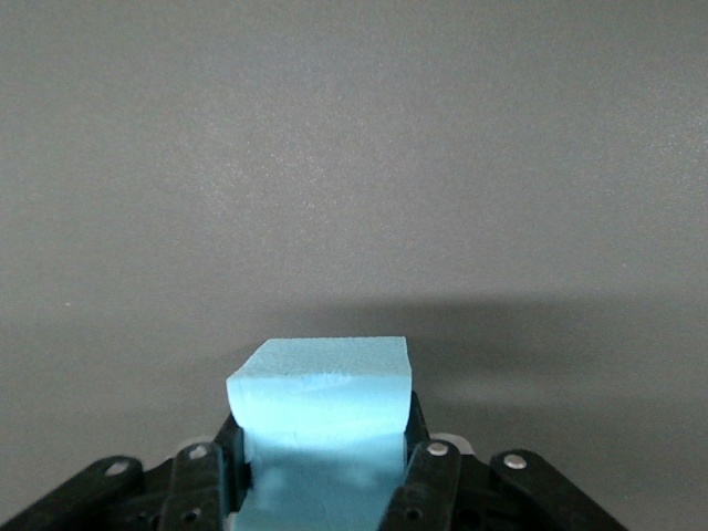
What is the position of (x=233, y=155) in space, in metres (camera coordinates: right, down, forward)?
(-0.052, -0.049, 0.181)

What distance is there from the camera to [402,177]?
17.7 centimetres

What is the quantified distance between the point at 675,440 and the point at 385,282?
13.5 cm

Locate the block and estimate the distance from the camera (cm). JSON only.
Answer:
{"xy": [321, 394], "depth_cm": 12.9}

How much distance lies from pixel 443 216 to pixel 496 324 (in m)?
0.050

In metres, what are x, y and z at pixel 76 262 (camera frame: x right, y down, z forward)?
(-0.123, -0.003, 0.186)

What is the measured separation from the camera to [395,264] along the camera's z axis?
0.178m

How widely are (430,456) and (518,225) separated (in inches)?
4.05

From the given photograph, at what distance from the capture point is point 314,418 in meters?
0.129

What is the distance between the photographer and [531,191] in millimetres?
174

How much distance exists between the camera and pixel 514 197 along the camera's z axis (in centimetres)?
17.5

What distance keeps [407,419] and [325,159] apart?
107 mm

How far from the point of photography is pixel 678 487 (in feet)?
0.574

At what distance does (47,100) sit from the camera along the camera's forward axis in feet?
0.605

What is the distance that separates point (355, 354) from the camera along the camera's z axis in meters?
0.152

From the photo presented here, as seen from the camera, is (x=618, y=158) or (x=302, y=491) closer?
(x=302, y=491)

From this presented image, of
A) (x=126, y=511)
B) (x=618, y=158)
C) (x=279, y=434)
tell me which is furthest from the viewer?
(x=618, y=158)

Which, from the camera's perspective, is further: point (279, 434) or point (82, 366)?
point (82, 366)
